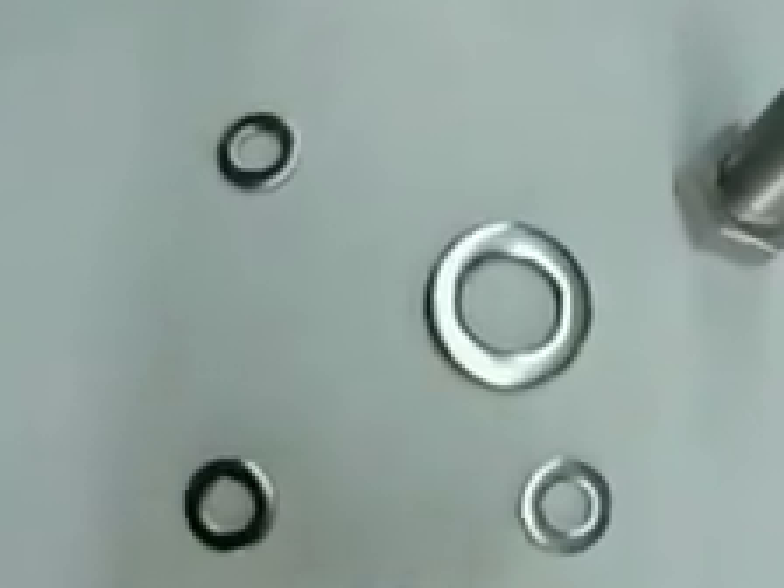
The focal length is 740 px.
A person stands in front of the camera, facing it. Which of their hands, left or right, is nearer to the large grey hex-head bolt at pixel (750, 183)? Left
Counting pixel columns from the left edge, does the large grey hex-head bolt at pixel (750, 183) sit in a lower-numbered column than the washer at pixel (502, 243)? No
